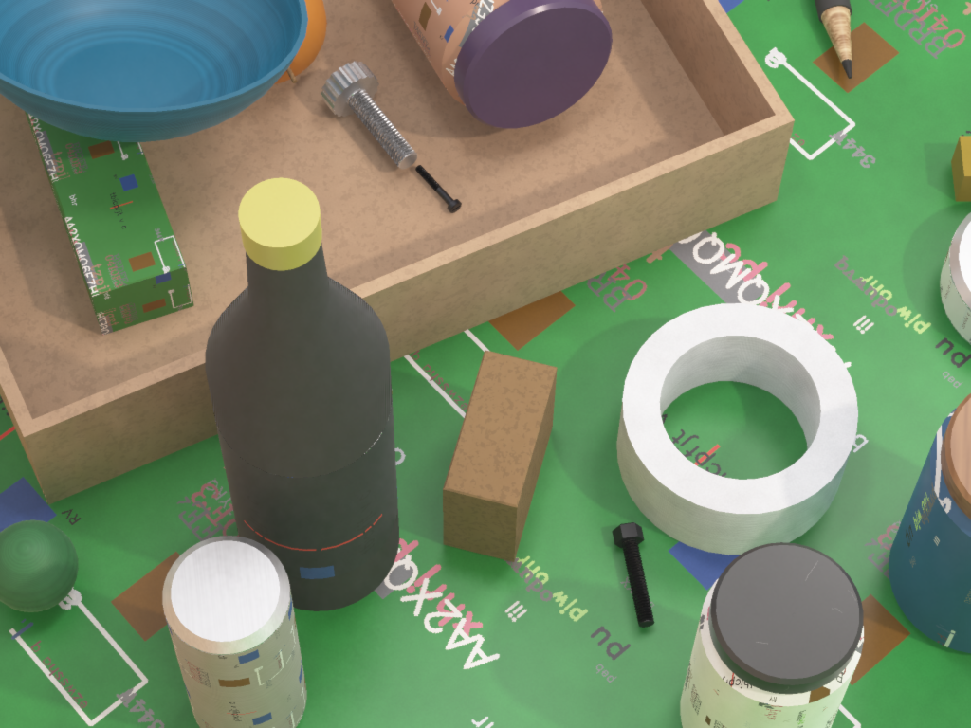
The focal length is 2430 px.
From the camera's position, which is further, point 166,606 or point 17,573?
point 17,573

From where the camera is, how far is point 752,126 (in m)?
1.185

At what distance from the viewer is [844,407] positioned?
3.755ft

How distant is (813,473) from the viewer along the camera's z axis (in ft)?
3.703

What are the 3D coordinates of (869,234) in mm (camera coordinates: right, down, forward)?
(196, -66, 1244)

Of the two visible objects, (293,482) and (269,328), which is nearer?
(269,328)

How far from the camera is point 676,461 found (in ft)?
3.710

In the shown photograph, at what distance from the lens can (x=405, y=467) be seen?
46.49 inches

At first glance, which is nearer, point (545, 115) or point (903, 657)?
point (903, 657)

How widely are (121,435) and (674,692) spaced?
285mm

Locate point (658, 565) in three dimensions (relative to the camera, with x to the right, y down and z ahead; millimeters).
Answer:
(82, 96, 1158)

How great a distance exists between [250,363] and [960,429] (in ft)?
1.004

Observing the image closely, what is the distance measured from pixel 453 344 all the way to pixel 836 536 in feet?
0.694

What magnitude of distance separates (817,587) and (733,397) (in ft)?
0.665

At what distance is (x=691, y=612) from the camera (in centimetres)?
114.7

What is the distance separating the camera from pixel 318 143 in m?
1.263

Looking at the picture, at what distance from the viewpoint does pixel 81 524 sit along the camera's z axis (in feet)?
3.823
